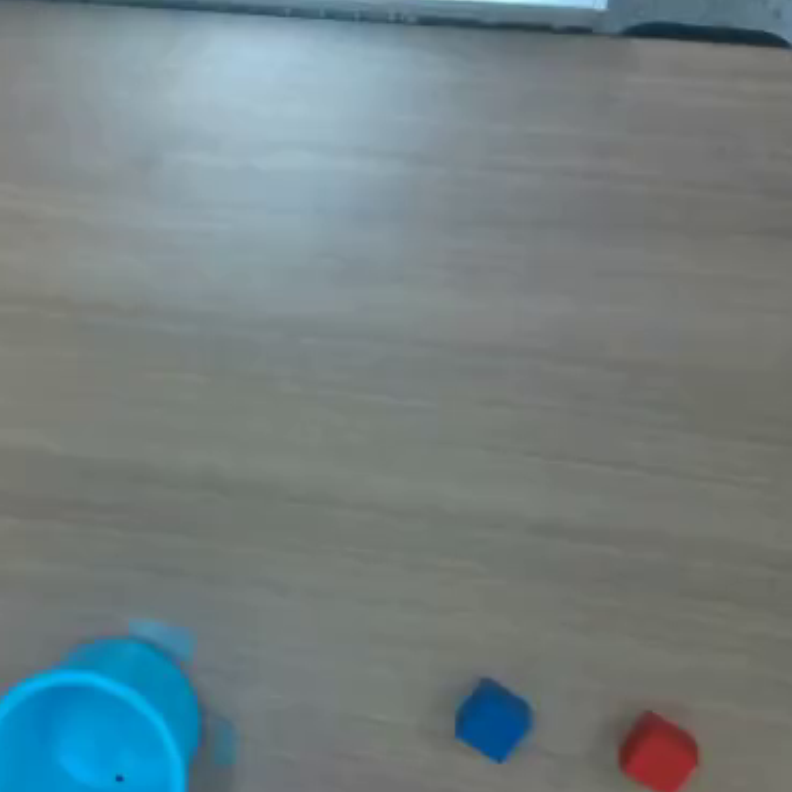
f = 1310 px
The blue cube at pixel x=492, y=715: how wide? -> Approximately 30 mm.
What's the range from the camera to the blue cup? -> Approximately 676 mm.
